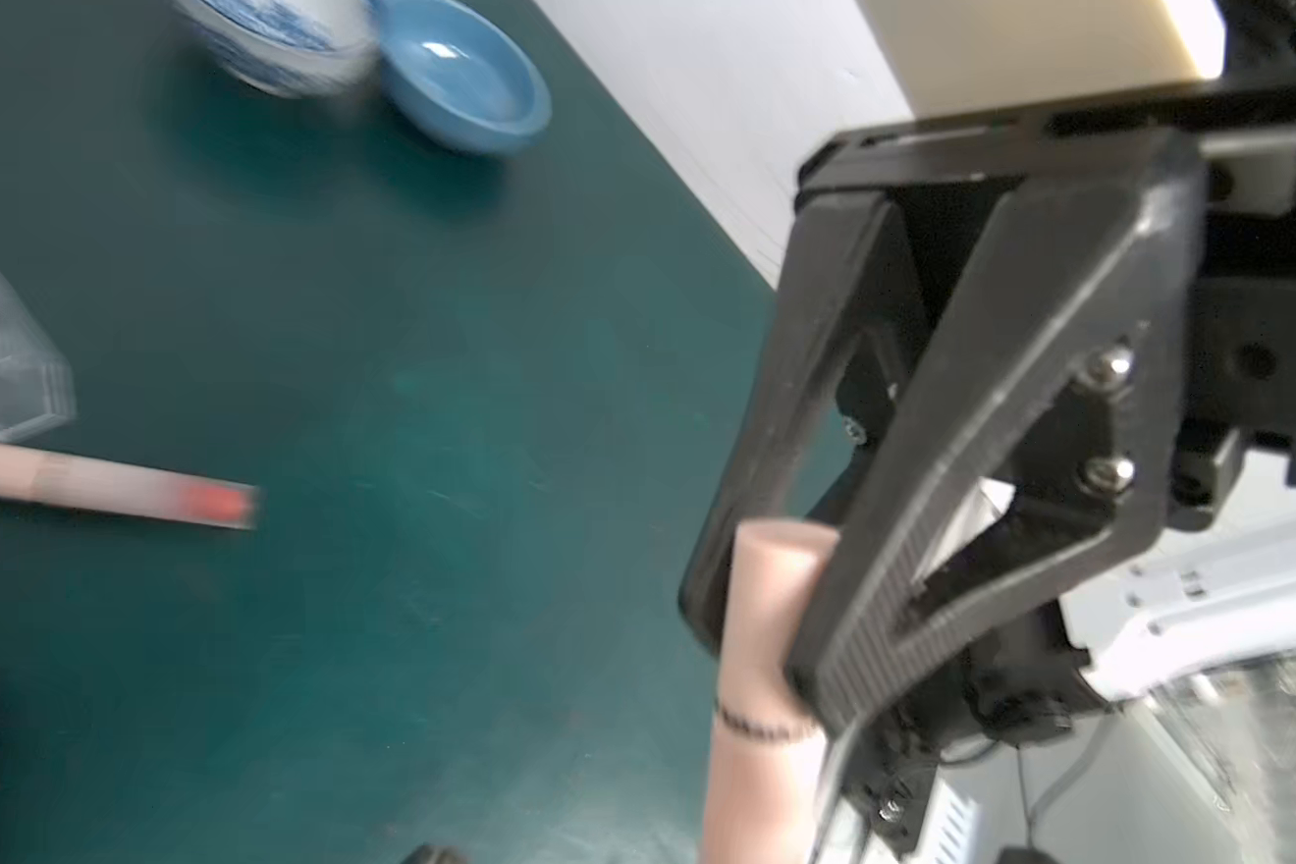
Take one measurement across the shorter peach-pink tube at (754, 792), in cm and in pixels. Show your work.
Real size ≈ 1.7 cm
Edge pixels: (708, 788), (815, 799)
Apparent size = sqrt((815 - 708)^2 + (799 - 788)^2) = 108 px
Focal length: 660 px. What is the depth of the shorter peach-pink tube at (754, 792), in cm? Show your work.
Distance = focal length * real size / apparent size = 660 * 1.7 / 108 = 10.4 cm
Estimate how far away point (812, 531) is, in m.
0.105
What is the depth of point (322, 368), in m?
0.345
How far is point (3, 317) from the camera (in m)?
0.272
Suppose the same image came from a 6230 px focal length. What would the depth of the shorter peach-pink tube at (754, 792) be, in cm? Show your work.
Distance = focal length * real size / apparent size = 6230 * 1.7 / 108 = 98.1 cm
